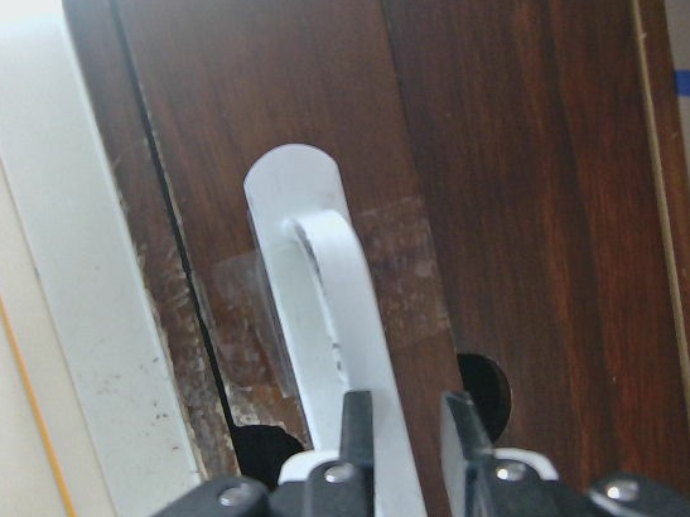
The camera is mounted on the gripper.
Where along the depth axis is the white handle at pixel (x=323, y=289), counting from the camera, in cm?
15.9 centimetres
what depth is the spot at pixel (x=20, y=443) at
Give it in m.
0.177 metres
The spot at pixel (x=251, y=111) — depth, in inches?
7.2 inches
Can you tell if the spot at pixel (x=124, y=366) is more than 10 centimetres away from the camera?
yes
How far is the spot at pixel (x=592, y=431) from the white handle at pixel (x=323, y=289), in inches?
5.4 inches
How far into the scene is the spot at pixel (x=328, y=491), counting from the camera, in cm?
10.3 centimetres
